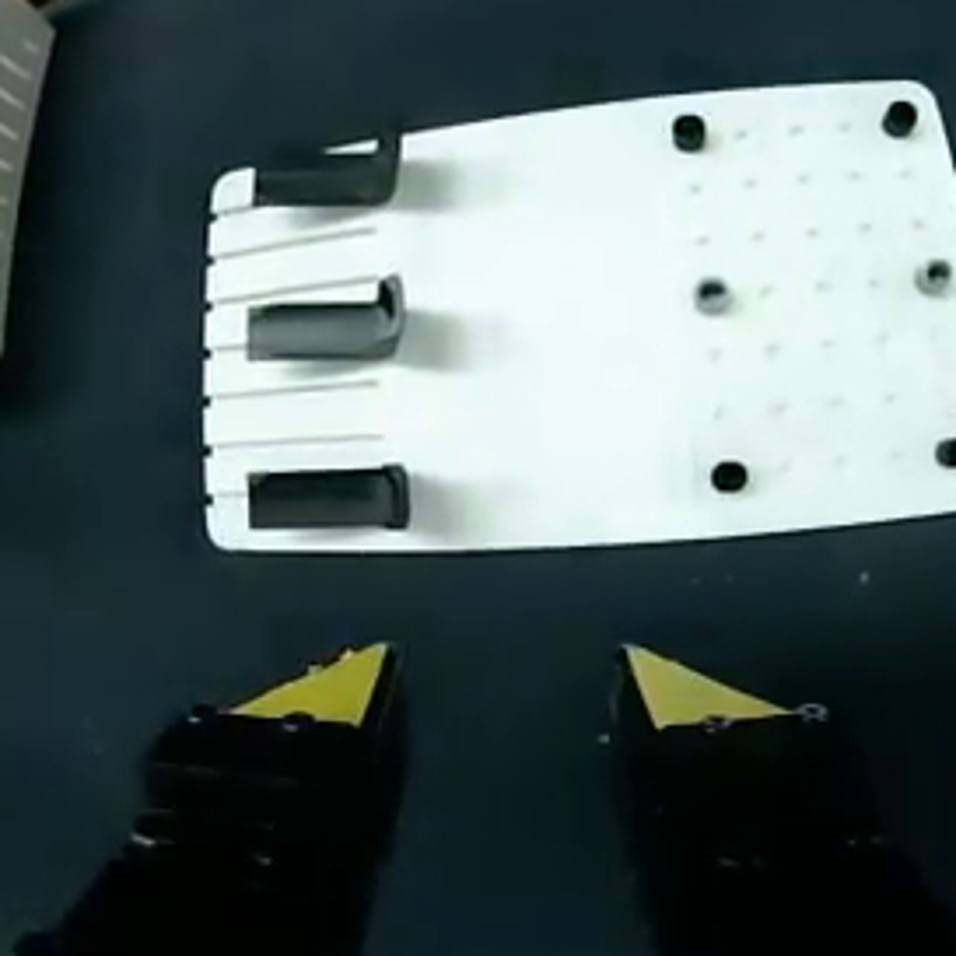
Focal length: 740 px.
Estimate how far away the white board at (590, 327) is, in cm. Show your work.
Real size ≈ 15.9 cm
Opposite edges: (571, 110), (609, 543)
Apparent size = sqrt((609 - 571)^2 + (543 - 110)^2) = 435 px
Distance = focal length * real size / apparent size = 740 * 15.9 / 435 = 27.0 cm
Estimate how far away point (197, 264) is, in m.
0.31
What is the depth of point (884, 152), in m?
0.24
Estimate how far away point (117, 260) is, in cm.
32.1
